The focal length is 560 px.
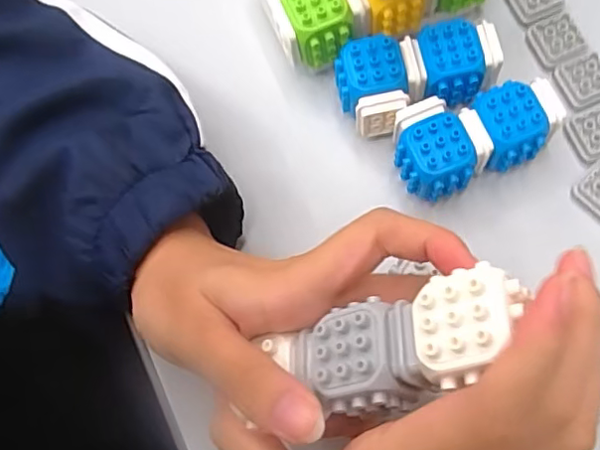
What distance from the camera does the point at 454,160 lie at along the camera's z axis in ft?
0.885

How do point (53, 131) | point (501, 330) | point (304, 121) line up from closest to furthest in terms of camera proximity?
point (501, 330) < point (53, 131) < point (304, 121)

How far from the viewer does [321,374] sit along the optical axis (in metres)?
0.182

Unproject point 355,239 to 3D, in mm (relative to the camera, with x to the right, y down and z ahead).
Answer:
(20, 6, 198)

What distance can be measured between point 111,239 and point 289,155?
0.380ft

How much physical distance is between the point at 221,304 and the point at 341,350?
0.158 ft

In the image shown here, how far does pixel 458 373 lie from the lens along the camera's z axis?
157 mm

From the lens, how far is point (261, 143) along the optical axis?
33.0cm

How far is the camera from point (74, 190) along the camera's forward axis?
0.254m

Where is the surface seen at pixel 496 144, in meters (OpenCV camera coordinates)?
(0.097, -0.038, 0.274)

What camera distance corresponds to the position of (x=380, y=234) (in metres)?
0.195

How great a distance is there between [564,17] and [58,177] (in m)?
0.273

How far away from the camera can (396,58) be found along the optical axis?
288mm

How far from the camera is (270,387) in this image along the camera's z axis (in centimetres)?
17.9

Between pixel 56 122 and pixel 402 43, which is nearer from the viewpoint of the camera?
pixel 56 122

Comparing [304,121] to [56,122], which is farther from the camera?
[304,121]

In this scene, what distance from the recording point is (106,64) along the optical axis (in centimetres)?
28.9

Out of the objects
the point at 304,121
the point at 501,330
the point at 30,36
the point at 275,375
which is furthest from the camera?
the point at 304,121

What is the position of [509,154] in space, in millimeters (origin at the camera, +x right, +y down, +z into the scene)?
(105, -34, 277)

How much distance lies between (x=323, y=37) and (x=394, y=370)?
18.8cm

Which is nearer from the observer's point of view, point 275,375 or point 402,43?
point 275,375

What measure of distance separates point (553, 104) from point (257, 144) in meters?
0.159
